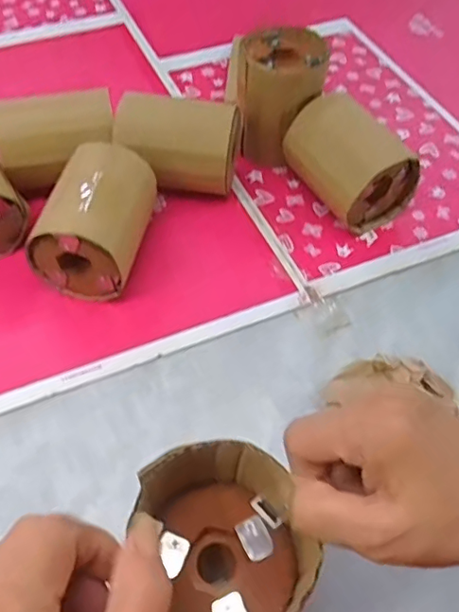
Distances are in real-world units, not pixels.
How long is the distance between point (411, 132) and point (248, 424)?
1.368 ft

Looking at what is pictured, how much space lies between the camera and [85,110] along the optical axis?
519 millimetres

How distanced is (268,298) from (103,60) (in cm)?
43.1

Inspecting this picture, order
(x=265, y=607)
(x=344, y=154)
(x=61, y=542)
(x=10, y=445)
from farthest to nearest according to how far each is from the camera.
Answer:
1. (x=344, y=154)
2. (x=10, y=445)
3. (x=265, y=607)
4. (x=61, y=542)

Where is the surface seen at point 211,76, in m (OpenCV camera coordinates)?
(-0.023, -0.291, 0.706)

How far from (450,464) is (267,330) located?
0.903 ft

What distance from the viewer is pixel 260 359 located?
45.8 centimetres

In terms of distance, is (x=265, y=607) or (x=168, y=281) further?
(x=168, y=281)

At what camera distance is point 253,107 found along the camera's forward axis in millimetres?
553

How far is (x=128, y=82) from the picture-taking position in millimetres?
696

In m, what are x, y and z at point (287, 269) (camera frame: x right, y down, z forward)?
(0.054, -0.034, 0.517)

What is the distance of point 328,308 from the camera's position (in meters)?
0.493

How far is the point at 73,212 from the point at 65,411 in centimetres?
15.8

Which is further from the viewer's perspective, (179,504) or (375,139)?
(375,139)

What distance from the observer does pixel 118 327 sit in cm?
48.4

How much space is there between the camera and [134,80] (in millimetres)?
698

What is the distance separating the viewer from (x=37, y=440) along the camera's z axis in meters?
0.405

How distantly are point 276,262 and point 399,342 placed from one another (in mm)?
134

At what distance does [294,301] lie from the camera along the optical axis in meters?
0.495

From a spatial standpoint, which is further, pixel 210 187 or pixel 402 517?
pixel 210 187

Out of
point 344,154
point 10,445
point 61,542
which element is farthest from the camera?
point 344,154

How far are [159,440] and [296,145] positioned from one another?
31.0cm

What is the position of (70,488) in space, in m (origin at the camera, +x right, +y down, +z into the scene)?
(-0.116, 0.133, 0.387)
